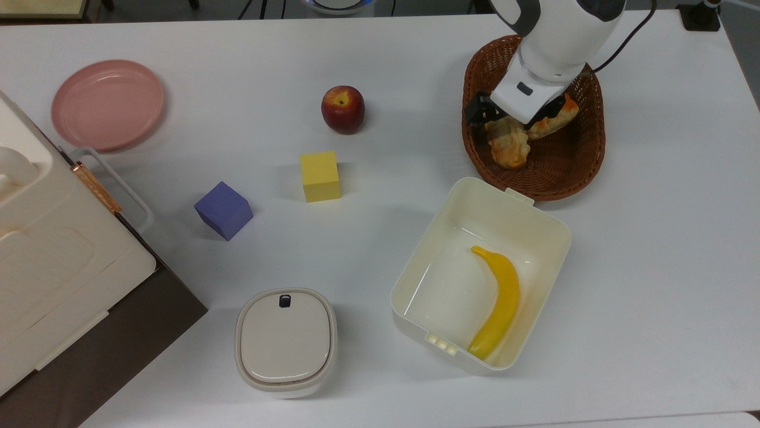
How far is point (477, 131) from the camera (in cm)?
89.3
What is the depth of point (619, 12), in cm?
59.0
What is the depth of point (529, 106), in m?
0.701
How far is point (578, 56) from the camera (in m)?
0.636
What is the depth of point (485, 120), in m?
0.854
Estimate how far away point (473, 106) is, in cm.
82.8
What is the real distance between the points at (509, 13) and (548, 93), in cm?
11.7
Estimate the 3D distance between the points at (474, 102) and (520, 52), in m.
0.137
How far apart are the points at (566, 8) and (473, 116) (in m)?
0.264
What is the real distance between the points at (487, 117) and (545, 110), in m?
0.104
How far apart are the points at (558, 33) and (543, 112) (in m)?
0.265
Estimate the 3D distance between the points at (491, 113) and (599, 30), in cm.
26.1
